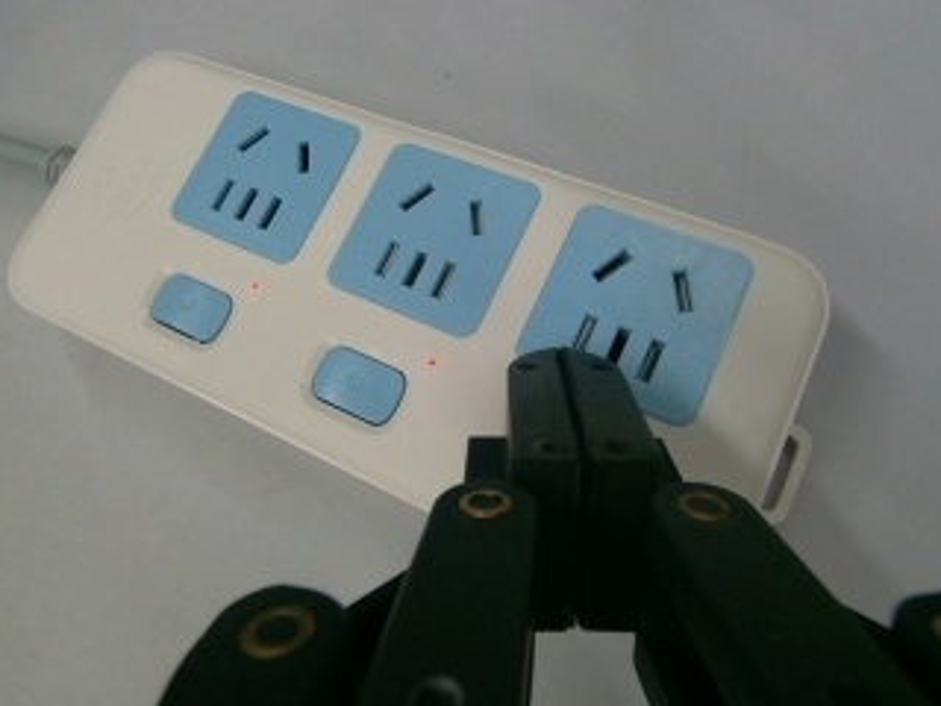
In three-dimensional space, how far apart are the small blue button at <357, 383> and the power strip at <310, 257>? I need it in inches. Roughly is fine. approx. 1 inch
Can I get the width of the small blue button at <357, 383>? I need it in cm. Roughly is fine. approx. 1 centimeter
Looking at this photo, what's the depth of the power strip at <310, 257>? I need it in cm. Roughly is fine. approx. 13 centimeters
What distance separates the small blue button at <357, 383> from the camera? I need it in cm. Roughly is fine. approx. 12 centimeters
